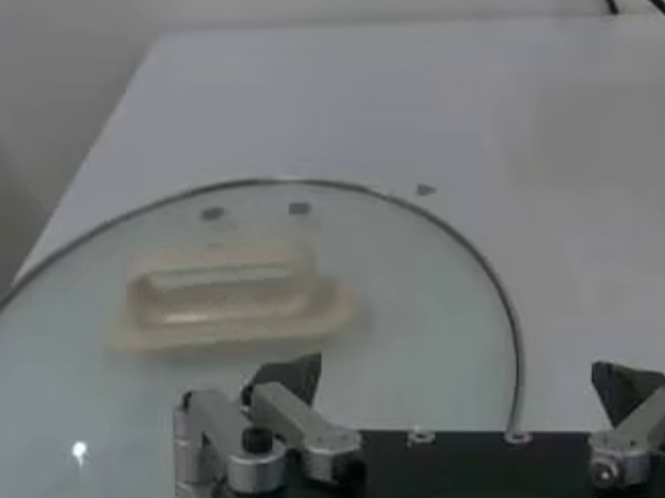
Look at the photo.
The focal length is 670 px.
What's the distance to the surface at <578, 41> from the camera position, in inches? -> About 22.2 in from the camera.
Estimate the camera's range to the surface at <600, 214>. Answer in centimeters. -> I'd estimate 40.1 cm.
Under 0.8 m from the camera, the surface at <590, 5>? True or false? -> True.
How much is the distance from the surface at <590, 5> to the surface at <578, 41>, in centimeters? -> 6.3 cm
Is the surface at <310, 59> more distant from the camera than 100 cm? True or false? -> False.
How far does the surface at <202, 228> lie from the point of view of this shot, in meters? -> Its depth is about 0.413 m.
